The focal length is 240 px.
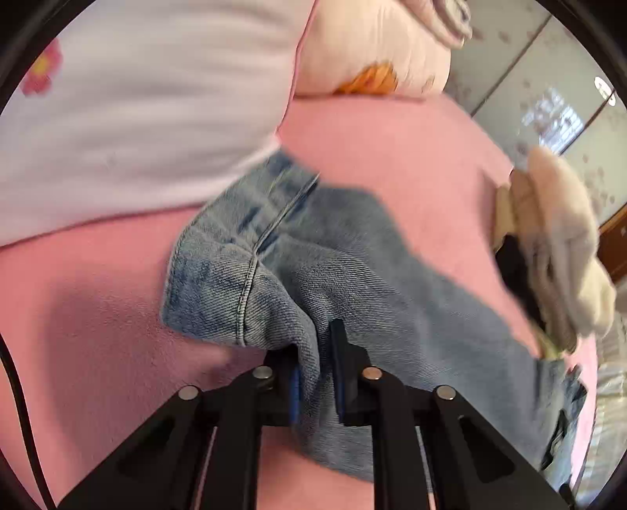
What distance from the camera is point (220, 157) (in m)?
0.123

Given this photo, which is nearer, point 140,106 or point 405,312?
point 140,106

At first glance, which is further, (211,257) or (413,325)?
(413,325)

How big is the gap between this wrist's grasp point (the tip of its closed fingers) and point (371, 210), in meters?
0.082

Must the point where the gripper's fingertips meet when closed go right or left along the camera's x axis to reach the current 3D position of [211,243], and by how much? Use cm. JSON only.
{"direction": "left", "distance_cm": 4.4}

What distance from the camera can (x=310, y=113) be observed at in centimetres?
21.0

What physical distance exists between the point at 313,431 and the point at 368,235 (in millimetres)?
111

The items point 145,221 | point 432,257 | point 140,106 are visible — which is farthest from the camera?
point 432,257

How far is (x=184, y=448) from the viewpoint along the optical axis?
0.041m

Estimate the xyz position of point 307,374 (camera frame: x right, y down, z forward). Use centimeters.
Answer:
(-0.2, 4.1, 8.6)

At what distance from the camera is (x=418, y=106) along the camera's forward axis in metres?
0.407

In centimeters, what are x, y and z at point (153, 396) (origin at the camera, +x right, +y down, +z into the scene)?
(-6.8, 5.5, 7.5)

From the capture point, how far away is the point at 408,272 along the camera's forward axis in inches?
5.85

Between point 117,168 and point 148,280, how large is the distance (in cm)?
6.2

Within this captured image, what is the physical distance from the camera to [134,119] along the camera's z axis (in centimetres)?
7.4

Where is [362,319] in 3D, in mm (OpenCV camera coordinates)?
(24, 26, 116)

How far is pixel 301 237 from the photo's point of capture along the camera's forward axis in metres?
0.131

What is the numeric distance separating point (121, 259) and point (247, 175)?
86mm

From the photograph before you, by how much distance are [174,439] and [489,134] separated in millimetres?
2163

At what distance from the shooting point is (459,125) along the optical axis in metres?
0.514

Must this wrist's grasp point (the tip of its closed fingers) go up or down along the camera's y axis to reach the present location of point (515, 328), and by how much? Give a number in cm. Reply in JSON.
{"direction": "down", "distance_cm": 3.2}

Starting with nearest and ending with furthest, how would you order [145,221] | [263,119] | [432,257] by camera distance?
1. [145,221]
2. [263,119]
3. [432,257]

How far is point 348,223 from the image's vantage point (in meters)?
0.140

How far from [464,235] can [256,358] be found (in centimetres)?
22.0

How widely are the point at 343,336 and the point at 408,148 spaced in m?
0.250

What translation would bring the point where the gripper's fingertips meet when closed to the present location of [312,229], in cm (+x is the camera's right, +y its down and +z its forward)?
(0.0, -5.6, 0.5)

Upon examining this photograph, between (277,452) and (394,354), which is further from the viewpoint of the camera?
(394,354)
